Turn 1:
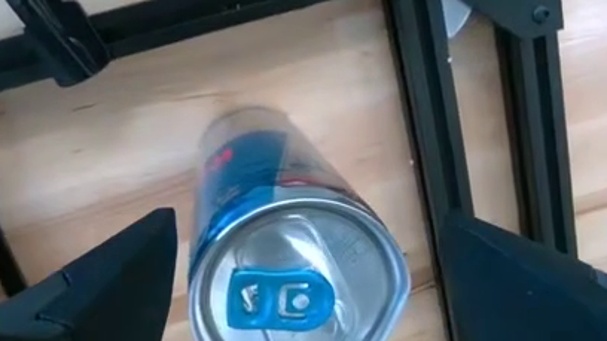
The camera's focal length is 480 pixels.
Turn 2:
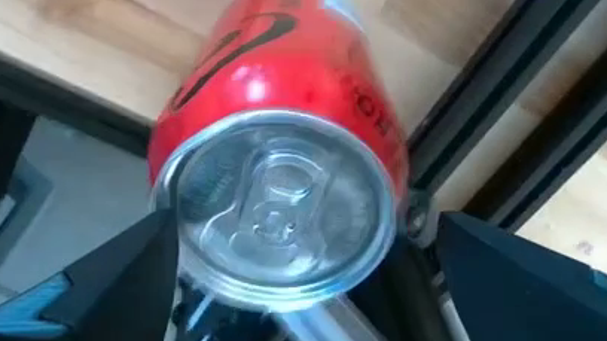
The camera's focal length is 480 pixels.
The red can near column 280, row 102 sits 0.031 meters from the gripper's fingertips.
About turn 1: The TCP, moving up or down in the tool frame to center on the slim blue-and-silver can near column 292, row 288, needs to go 0.014 meters down.
